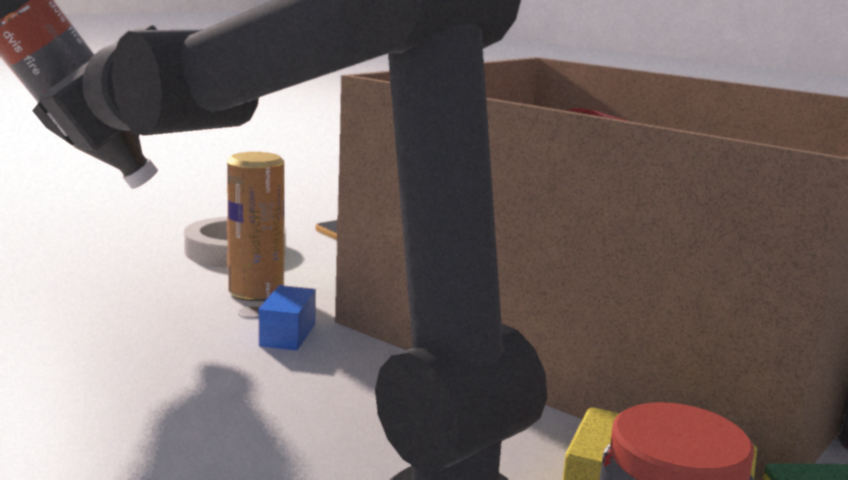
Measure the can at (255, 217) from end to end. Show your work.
Actual size ≈ 13.9 cm
Opposite edges: (255, 151), (255, 301)
Size in pixels = 301 − 151 = 150 px
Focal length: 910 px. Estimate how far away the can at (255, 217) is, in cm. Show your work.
Depth = focal length × actual size ÷ size in pixels = 910 × 13.9 ÷ 150 = 84.3 cm
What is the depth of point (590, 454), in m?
0.539
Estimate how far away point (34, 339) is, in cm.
74.5
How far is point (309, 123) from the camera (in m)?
1.732
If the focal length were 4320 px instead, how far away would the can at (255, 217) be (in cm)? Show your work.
Depth = focal length × actual size ÷ size in pixels = 4320 × 13.9 ÷ 150 = 400.3 cm
